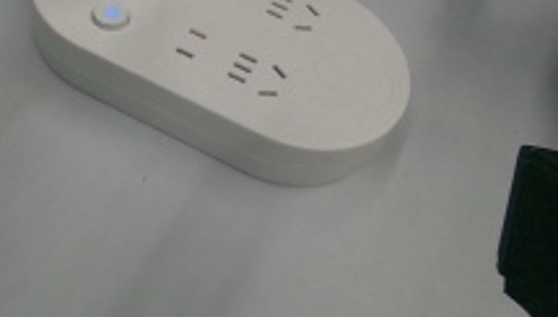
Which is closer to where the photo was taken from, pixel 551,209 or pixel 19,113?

Pixel 551,209.

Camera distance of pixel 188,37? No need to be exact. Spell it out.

Nine inches.

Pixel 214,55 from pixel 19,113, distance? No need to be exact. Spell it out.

Four inches.

